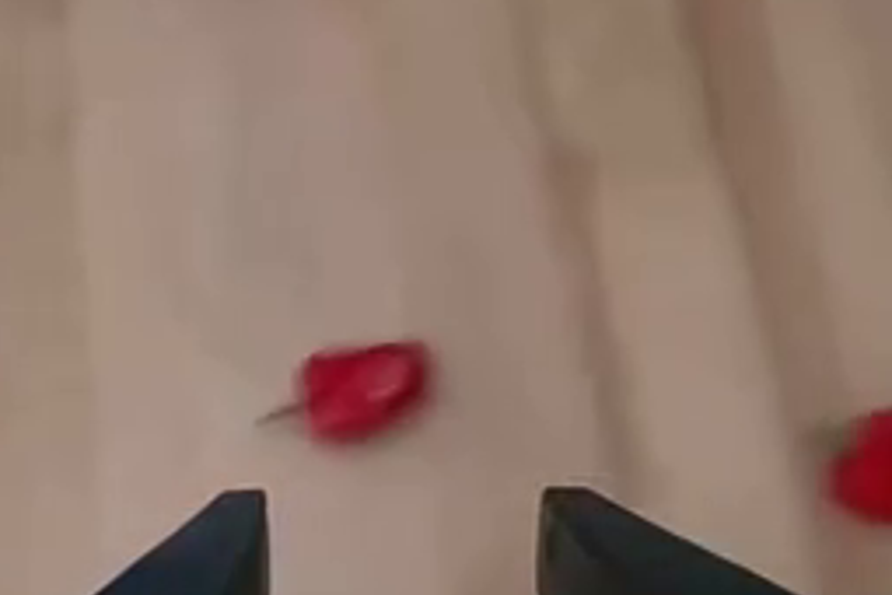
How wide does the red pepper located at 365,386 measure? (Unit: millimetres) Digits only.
24
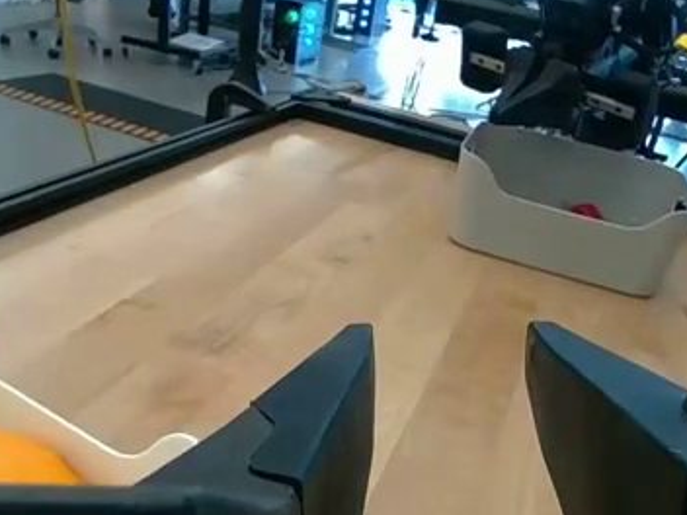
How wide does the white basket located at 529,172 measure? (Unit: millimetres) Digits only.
177
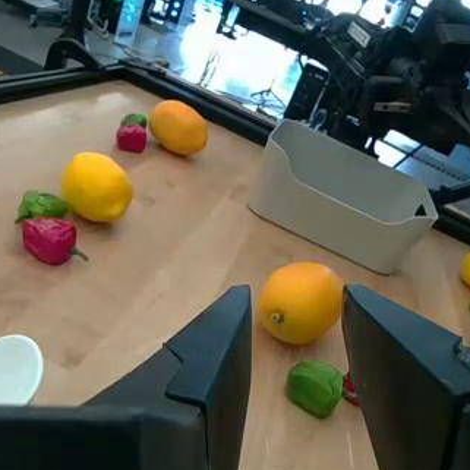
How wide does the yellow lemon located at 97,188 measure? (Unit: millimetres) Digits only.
53
